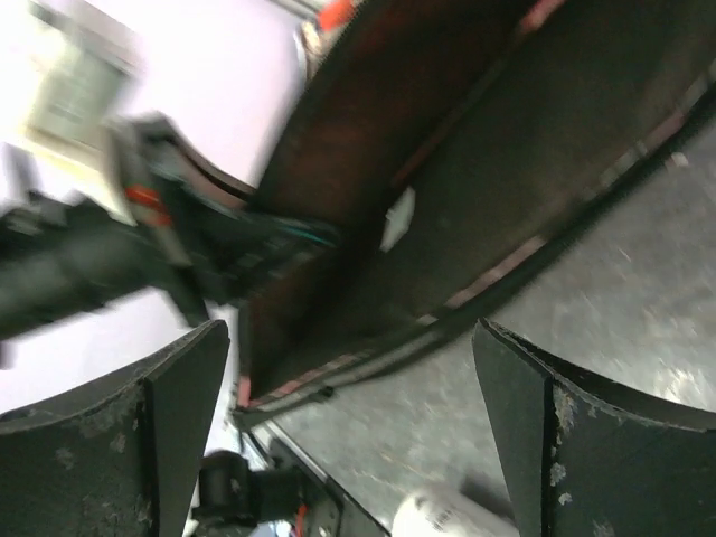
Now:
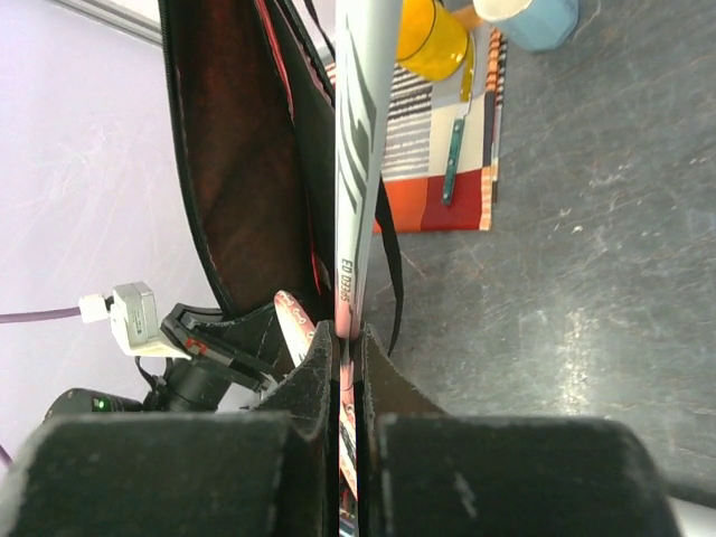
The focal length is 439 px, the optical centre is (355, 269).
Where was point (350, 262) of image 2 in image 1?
moved
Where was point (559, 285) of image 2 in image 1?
[633, 258]
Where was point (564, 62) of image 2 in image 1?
out of view
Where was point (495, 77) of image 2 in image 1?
out of view
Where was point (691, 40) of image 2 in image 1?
out of view
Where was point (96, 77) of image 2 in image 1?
out of view
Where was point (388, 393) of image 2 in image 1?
on the gripper
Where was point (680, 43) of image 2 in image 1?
out of view
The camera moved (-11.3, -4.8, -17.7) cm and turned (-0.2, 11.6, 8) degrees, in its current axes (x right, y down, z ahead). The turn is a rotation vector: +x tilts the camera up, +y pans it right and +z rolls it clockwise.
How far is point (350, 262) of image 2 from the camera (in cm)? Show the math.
Same point in image 1: it moved, so can't triangulate
Depth by eye ≈ 11.2 cm
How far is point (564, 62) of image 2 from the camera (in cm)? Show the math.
Same point in image 1: out of view, so can't triangulate
Depth by eye ≈ 50.1 cm
